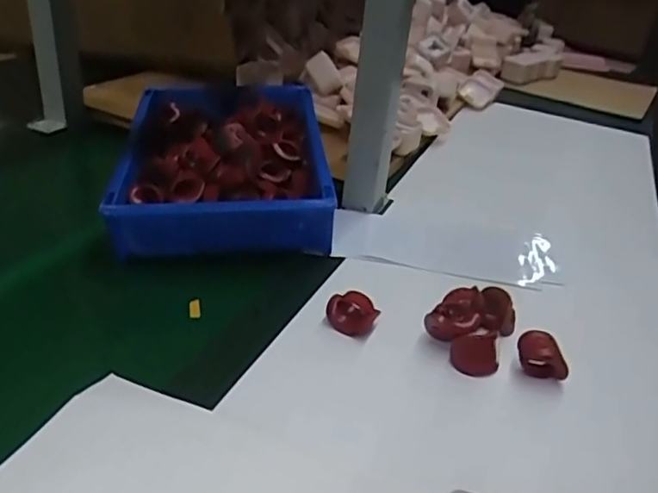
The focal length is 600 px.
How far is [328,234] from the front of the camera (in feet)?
1.884

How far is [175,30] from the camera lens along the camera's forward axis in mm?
971

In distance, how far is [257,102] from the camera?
759 mm

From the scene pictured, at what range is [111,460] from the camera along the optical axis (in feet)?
1.770

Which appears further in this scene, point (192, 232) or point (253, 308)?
point (253, 308)

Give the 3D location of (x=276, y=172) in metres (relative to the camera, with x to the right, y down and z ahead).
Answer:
(-0.056, -0.078, 0.643)

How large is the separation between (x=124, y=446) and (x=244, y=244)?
21.0 centimetres

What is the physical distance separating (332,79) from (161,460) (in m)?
0.605

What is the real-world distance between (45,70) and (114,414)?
1.674ft

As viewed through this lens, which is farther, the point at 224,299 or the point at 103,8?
the point at 103,8

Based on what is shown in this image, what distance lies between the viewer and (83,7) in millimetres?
1020

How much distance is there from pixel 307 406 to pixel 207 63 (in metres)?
0.556

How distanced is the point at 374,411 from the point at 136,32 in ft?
2.378

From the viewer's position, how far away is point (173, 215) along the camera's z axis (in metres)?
0.533

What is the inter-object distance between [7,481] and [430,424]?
58.5 centimetres

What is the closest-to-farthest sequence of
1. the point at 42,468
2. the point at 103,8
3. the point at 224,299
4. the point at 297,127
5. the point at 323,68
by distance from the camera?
the point at 42,468 < the point at 224,299 < the point at 297,127 < the point at 323,68 < the point at 103,8

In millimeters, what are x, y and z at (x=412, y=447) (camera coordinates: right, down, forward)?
(128, 310, 931)

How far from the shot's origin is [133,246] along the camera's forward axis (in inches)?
22.15

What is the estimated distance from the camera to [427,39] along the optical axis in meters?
1.167

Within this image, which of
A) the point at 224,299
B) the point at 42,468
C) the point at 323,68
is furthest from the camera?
the point at 323,68

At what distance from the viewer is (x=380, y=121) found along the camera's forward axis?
2.052 ft

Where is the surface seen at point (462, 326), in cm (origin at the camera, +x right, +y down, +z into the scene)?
(10.4, 6.3, 47.4)

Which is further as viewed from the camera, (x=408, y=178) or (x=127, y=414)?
(x=408, y=178)
